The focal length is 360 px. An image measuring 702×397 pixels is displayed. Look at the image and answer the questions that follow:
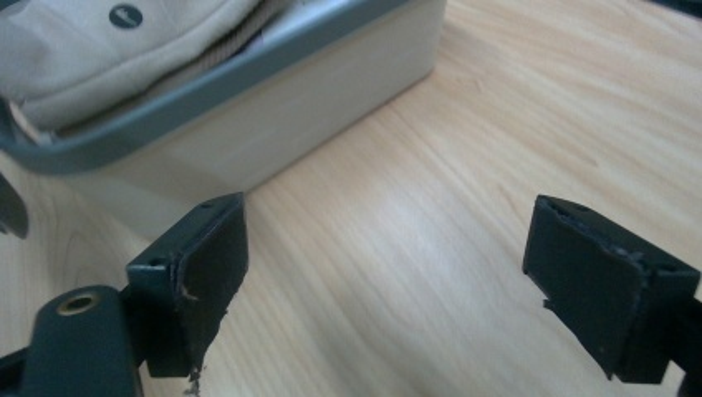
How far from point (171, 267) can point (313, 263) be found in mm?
133

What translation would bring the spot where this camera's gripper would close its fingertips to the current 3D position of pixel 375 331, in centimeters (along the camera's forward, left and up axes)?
(6.0, -0.3, -5.5)

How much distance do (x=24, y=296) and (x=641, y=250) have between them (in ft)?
0.89

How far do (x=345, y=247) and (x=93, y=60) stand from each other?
15.2cm

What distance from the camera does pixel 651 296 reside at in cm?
6.1

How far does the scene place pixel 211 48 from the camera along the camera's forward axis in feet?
0.63

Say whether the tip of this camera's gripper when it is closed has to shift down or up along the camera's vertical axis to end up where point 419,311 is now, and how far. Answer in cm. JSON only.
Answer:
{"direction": "down", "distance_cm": 4.7}

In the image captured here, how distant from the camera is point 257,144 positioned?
0.20 meters

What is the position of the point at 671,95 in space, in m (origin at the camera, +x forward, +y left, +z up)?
(0.244, -0.220, 0.071)

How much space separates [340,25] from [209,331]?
0.16m

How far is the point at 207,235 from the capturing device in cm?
7.6

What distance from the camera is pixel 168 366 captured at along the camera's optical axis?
6.8 centimetres

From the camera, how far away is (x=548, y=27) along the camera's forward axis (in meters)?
0.30

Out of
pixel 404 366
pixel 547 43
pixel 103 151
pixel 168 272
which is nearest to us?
pixel 168 272

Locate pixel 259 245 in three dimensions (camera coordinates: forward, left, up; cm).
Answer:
(20.4, 5.1, -2.6)

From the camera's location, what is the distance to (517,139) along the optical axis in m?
0.23

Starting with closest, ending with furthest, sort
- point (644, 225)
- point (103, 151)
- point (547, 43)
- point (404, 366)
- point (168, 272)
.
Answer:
point (168, 272)
point (103, 151)
point (404, 366)
point (644, 225)
point (547, 43)

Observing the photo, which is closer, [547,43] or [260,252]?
[260,252]

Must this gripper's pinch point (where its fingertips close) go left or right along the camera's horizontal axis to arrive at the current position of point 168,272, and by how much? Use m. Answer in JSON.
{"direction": "left", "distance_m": 0.041}

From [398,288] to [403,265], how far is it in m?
0.01

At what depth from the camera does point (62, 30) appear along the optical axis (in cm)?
16.9

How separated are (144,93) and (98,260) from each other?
10.2 centimetres

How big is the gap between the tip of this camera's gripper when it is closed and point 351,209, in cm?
10.1

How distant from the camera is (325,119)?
0.734 ft

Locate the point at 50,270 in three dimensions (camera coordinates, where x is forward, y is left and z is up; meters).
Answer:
(0.205, 0.172, -0.041)

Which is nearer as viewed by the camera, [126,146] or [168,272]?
[168,272]

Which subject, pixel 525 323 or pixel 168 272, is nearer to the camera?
pixel 168 272
